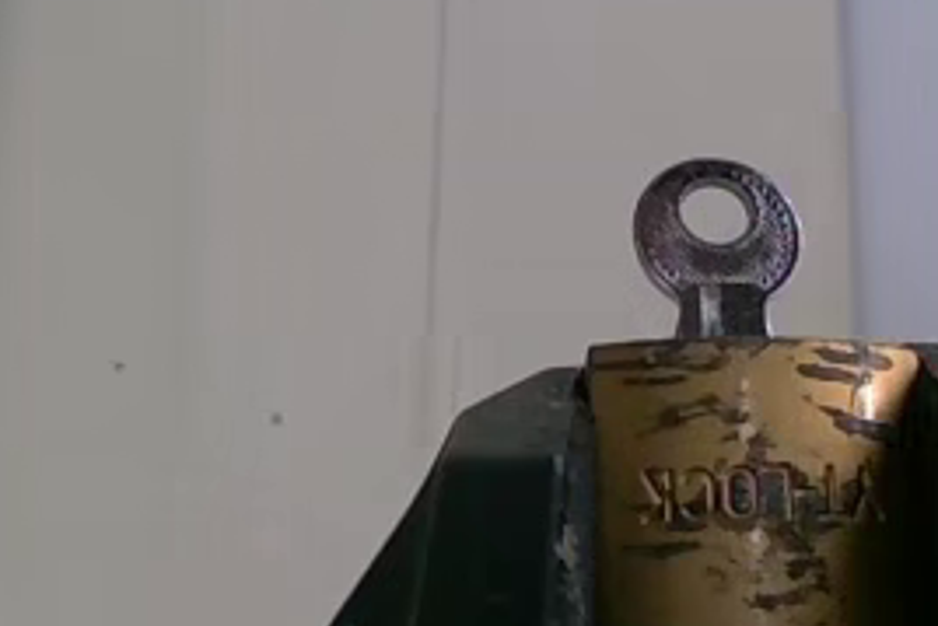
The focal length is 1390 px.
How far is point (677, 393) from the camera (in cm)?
9.5
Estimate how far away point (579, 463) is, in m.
0.087
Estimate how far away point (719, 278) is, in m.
0.107
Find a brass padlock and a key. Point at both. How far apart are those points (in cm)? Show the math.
Brass padlock: at (740, 508), depth ≈ 9.1 cm
Key: at (719, 239), depth ≈ 11.0 cm
Offset in the image plane ≈ 1.8 cm
Depth offset = 11.0 - 9.1 = 1.9 cm
Straight-line distance = sqrt(offset in the image plane^2 + depth offset^2) = sqrt(1.8^2 + 1.9^2) = 2.6 cm
